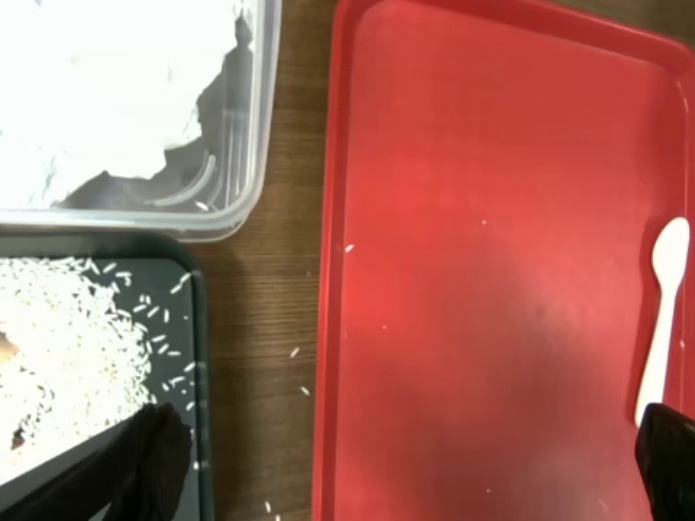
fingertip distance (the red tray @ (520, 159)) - 253 mm.
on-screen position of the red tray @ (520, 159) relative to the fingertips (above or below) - Above.
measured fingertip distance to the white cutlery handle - 306 mm.
